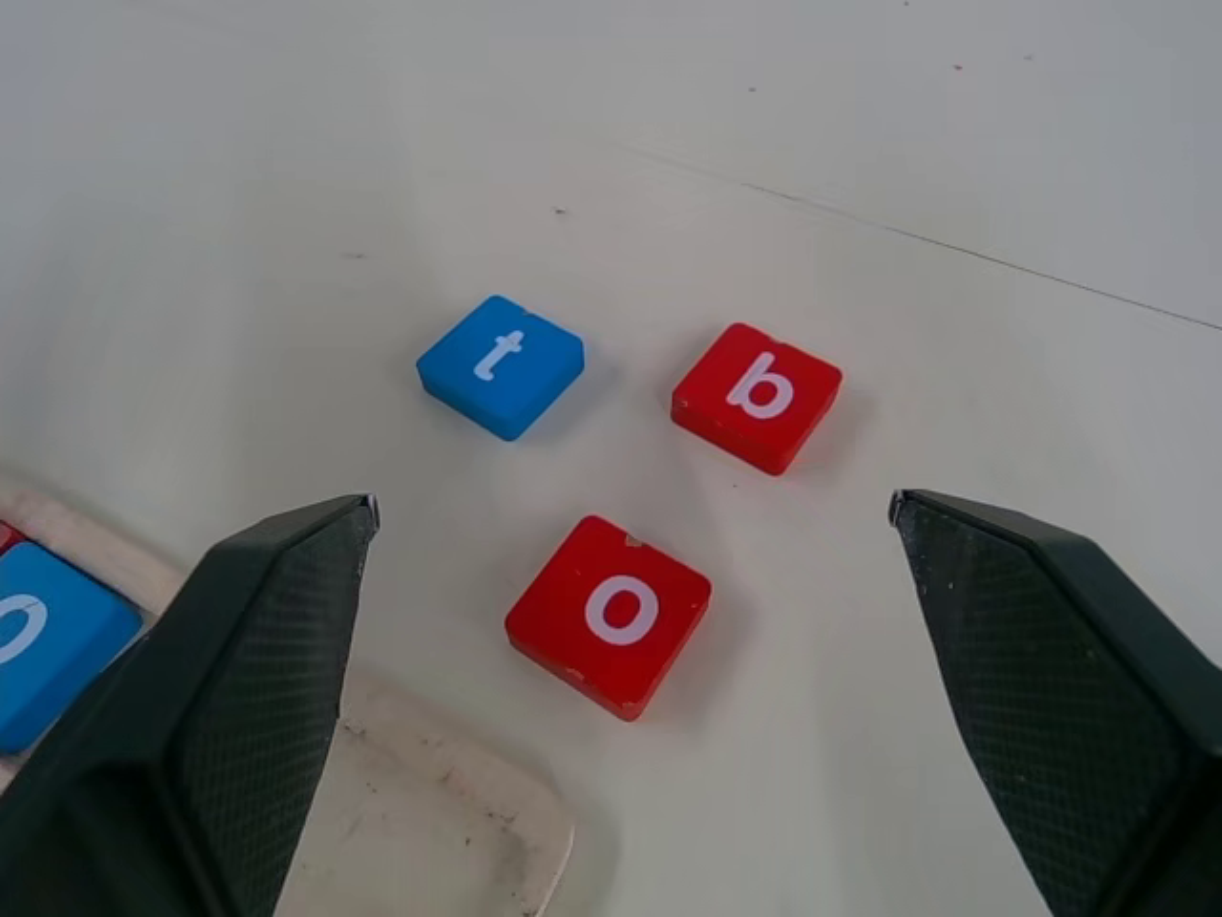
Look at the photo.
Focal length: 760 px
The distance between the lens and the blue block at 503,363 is 8 inches.
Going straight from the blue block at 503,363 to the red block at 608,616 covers 3 inches.
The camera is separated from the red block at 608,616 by 6 inches.
